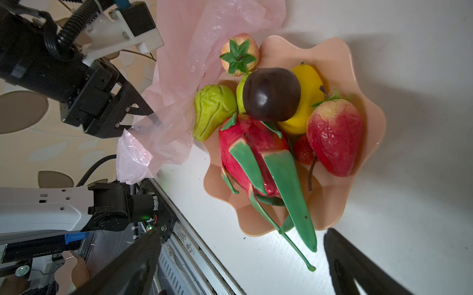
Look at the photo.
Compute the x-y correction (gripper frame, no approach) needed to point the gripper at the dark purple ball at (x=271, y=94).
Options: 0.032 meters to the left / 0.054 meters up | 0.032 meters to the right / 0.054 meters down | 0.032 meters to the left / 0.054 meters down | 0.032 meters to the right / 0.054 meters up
0.032 meters to the right / 0.054 meters up
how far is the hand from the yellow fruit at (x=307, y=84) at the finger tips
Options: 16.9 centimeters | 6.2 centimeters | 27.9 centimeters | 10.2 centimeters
16.9 centimeters
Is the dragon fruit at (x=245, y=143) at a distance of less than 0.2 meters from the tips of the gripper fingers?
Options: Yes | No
Yes
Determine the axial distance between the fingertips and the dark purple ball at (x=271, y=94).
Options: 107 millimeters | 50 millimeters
107 millimeters
